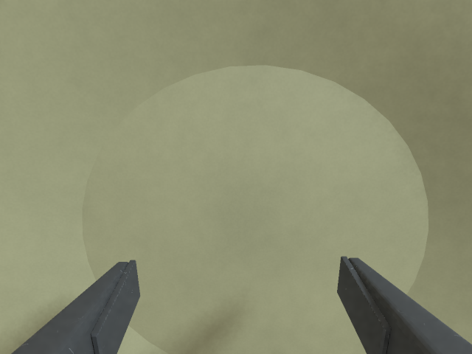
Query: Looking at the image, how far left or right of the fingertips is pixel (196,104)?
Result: left by 13 mm
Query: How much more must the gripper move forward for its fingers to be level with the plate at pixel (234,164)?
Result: ~23 mm
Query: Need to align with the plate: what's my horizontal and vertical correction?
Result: left by 1 mm / up by 28 mm
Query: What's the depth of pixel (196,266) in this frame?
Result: ~121 mm
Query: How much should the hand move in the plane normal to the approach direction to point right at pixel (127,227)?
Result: left by 40 mm / up by 4 mm
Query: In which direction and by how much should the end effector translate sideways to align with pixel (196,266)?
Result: left by 16 mm
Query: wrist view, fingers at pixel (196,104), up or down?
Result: up
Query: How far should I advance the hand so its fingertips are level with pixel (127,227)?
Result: ~25 mm
